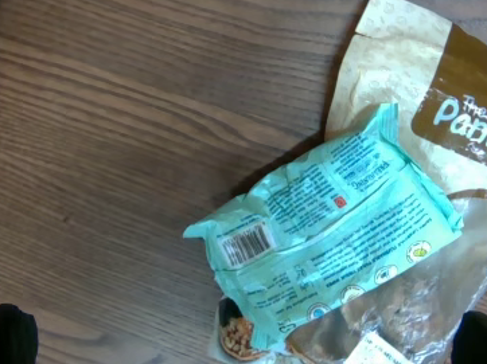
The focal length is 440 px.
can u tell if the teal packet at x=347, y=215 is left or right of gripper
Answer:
Right
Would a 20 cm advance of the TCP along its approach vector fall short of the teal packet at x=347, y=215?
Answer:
No
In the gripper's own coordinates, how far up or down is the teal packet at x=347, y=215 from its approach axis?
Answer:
Down 3.9 cm
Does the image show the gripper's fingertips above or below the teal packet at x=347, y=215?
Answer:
Below
